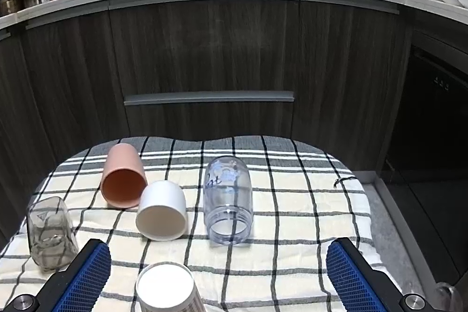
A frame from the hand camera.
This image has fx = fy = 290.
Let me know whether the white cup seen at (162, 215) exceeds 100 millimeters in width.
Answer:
nope
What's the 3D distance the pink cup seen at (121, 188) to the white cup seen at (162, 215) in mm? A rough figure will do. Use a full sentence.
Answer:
The straight-line distance between the pink cup seen at (121, 188) and the white cup seen at (162, 215) is 123 millimeters.
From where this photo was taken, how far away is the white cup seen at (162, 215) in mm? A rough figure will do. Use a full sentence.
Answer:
The white cup seen at (162, 215) sits 363 millimeters from the camera.
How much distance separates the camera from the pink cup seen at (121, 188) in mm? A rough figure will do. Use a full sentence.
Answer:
The depth of the pink cup seen at (121, 188) is 447 millimeters.
